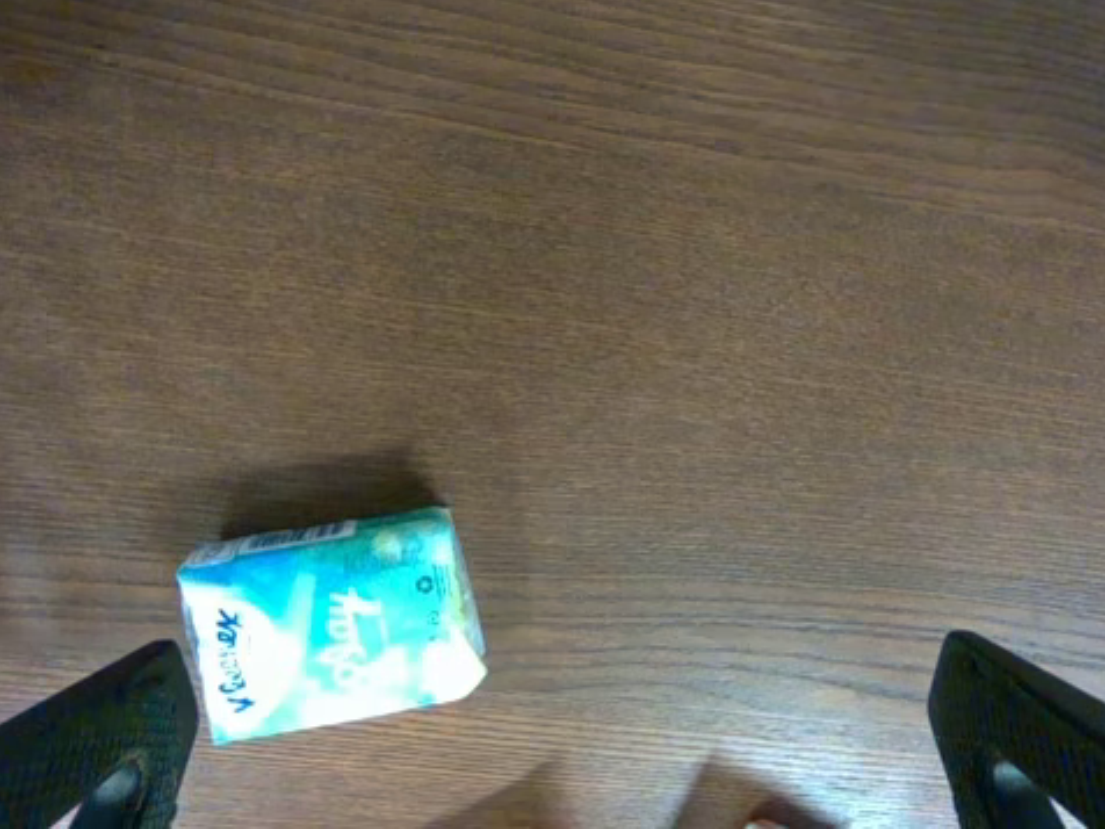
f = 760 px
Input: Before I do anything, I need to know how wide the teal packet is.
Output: Roughly 5.3 centimeters.
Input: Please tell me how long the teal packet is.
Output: Roughly 7.5 centimeters.
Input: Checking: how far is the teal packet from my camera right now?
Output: Roughly 20.1 centimeters.
